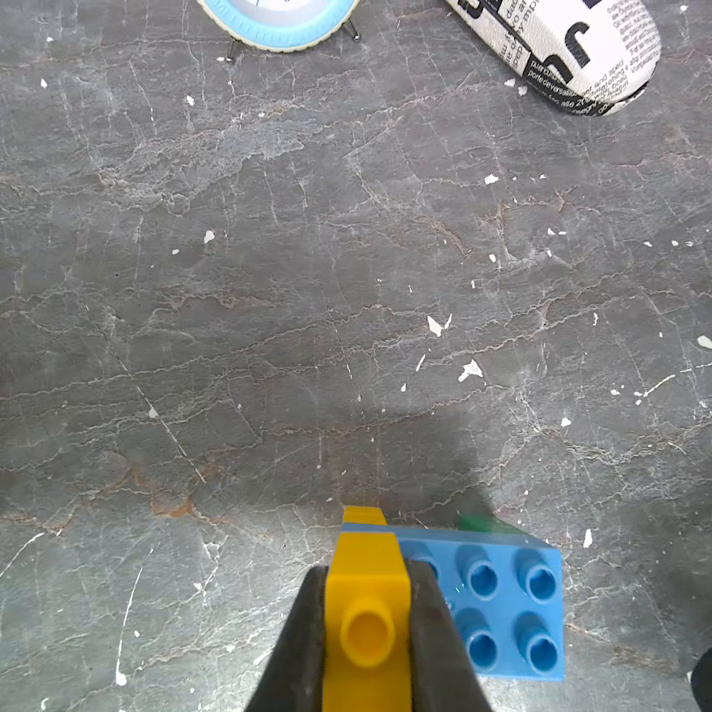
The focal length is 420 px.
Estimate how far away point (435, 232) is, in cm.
19.7
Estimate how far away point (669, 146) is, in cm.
21.1
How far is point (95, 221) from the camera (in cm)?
19.1
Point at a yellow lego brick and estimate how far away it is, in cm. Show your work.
Pixel: (366, 593)
Edges: (325, 640), (408, 640)
Span in the image = 408 - 325 = 83 px
Physical span: about 1.4 cm
Distance = focal length * physical span / span in the image = 420 * 1.4 / 83 = 7.1 cm
